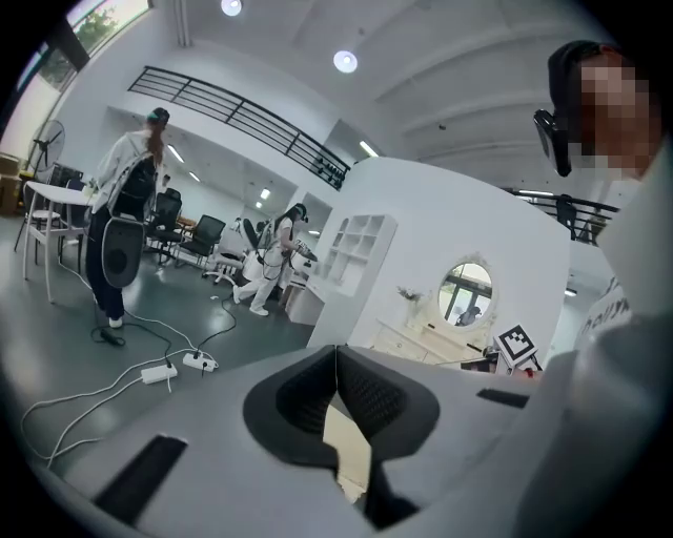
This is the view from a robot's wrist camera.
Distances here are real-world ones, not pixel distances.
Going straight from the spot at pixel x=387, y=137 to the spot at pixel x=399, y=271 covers 17 feet.
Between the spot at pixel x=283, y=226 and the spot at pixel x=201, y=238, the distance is 6 feet.
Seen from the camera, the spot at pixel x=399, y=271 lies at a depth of 6 feet.
